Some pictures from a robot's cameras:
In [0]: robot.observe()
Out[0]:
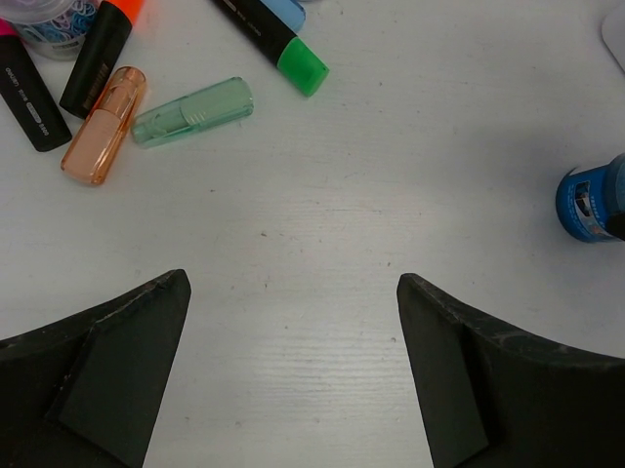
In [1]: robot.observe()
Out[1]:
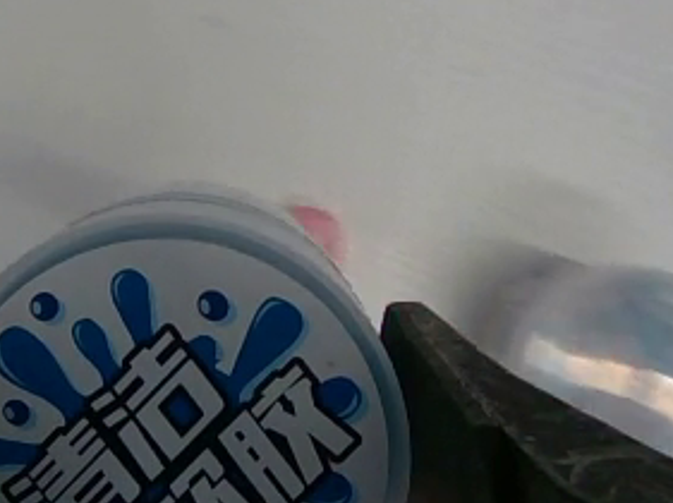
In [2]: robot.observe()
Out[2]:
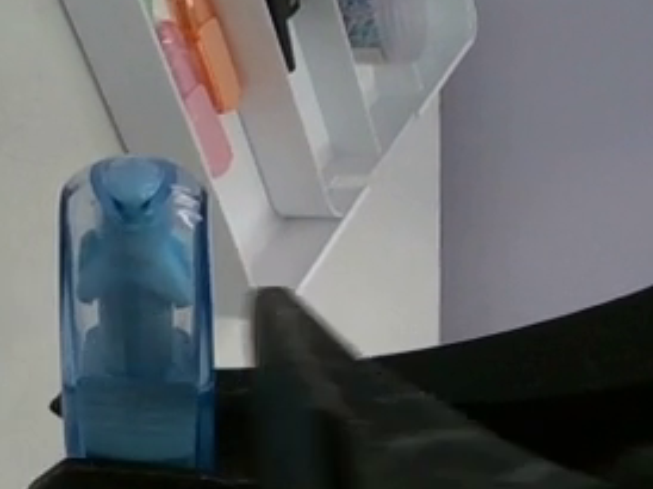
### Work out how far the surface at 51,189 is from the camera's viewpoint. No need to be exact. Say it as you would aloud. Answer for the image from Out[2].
thirty-nine centimetres

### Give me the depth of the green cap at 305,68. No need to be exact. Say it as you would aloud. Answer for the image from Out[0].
twenty-six centimetres

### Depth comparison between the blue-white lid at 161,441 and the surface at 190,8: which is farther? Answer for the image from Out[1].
the surface at 190,8

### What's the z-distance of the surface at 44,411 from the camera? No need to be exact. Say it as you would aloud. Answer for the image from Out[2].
thirty-nine centimetres

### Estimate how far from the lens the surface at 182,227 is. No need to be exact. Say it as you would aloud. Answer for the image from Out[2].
thirteen centimetres

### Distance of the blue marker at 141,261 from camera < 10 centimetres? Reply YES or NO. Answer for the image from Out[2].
NO

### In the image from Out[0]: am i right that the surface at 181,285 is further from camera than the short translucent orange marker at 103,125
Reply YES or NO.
NO

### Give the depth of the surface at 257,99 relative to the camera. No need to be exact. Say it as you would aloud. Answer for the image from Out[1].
twenty-nine centimetres

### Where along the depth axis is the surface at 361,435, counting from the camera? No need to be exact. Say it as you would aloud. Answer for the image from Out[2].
nine centimetres

